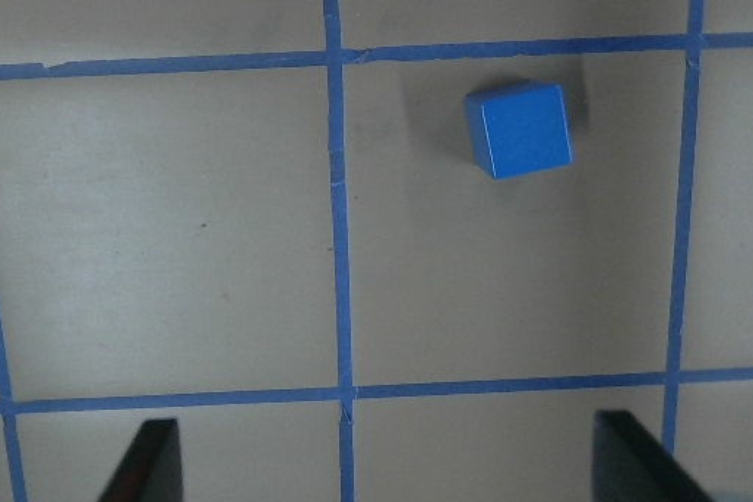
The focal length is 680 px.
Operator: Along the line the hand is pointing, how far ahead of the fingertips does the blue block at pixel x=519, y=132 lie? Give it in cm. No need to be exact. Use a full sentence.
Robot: Ignoring sideways offset, the blue block at pixel x=519, y=132 is ahead of the fingertips along the tool axis by 26 cm.
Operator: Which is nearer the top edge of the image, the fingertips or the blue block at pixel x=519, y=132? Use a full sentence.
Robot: The blue block at pixel x=519, y=132 is closer to the top edge than the fingertips.
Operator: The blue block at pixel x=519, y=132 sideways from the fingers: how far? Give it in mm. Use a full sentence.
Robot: The lateral offset of the blue block at pixel x=519, y=132 from the gripper fingertips is 100 mm right.
